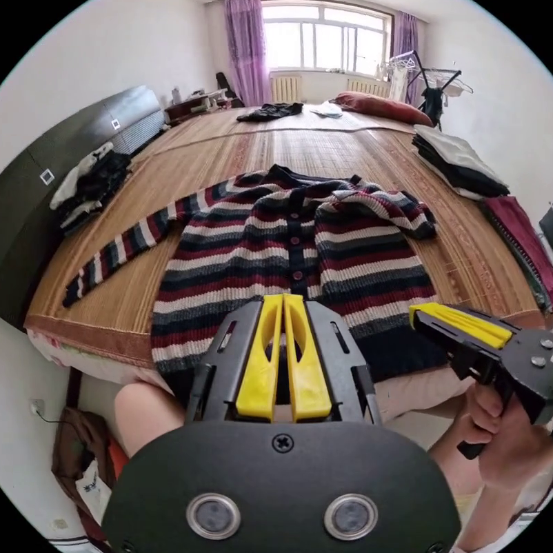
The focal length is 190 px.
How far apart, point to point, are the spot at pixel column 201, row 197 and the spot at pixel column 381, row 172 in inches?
29.2 inches
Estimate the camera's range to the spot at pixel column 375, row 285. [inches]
16.1 inches
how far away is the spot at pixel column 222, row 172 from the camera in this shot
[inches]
30.9 inches
